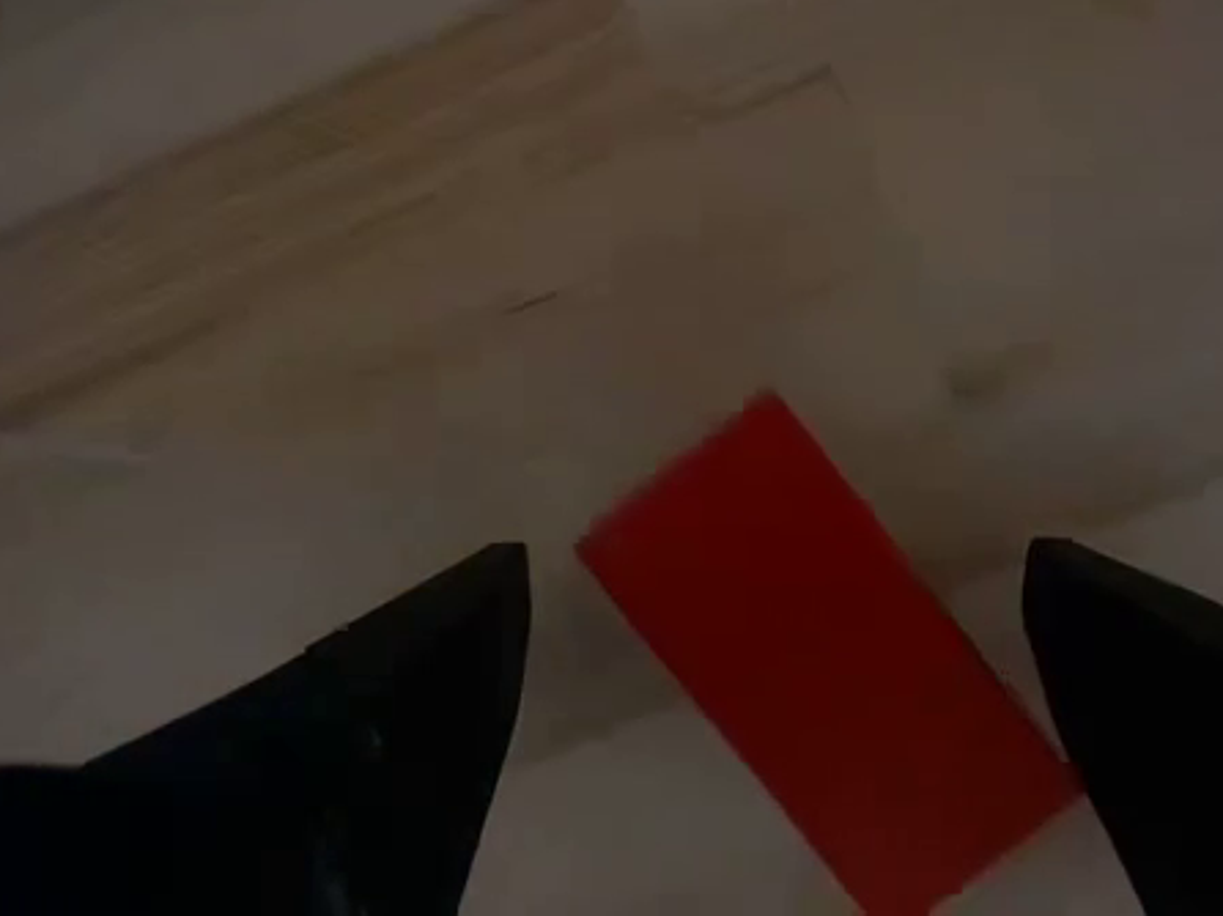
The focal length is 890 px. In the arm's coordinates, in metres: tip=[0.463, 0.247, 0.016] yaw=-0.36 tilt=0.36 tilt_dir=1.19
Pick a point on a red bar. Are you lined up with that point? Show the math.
Red bar: pixel (824, 648)
Going straight down, the gripper lands at: (787, 585)
Offset right in the picture ≈ 0.003 m
Offset up in the picture ≈ -0.005 m
Picture right, in the arm's axes = (cos(yaw), sin(yaw)) = (cos(-0.36), sin(-0.36)) = (0.936, -0.352)
Picture up, in the arm's axes = (-sin(yaw), cos(yaw)) = (0.352, 0.936)
Move = offset right × picture right + offset up × picture up = 0.003 × (0.936, -0.352) + (-0.005) × (0.352, 0.936) = (0.001, -0.006) m
Goal = tip + move = (0.463, 0.247) + (0.001, -0.006) = (0.464, 0.241) m
Length of the move = √(0.001² + (-0.006)²) = 0.006 m
Lined up (within 0.02 m)? 0.006 < 0.02, so yes
